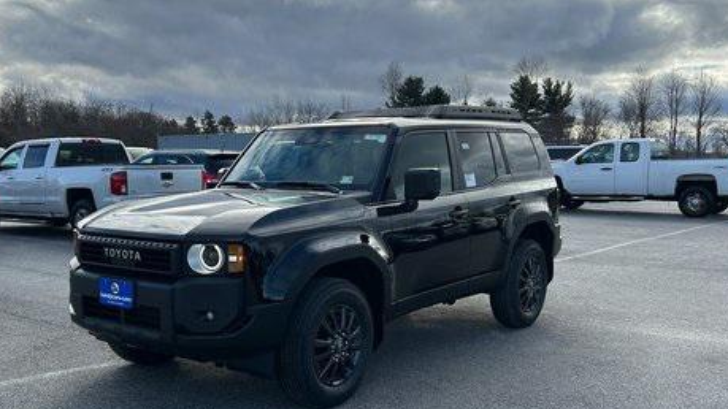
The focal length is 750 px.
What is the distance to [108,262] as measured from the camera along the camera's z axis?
461cm

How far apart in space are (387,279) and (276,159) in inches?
57.7

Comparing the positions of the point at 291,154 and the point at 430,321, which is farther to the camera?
the point at 430,321

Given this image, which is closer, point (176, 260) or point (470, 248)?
point (176, 260)

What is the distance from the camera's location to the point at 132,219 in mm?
4701

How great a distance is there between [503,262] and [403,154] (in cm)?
162

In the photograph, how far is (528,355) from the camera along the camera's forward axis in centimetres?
593

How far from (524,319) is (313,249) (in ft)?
9.89

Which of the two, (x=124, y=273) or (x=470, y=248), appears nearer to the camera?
(x=124, y=273)

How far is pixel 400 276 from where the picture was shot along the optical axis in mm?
5261

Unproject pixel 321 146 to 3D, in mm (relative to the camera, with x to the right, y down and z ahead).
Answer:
(-327, -439, 5699)

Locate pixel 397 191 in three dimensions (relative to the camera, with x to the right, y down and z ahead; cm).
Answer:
(23, -9, 533)

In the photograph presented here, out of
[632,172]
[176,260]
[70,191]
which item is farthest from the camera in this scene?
[632,172]

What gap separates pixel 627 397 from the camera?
4.94 metres

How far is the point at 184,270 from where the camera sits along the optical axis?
4.23m

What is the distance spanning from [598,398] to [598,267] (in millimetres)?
6088

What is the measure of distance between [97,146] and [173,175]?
205cm

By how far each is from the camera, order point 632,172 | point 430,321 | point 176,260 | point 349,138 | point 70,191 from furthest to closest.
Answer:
point 632,172 → point 70,191 → point 430,321 → point 349,138 → point 176,260

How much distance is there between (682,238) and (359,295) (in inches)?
445

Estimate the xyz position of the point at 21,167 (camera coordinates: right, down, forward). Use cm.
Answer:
(-659, -72, 1407)

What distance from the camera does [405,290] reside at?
210 inches

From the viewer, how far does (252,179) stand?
230 inches

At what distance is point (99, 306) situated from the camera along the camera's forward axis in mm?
4598
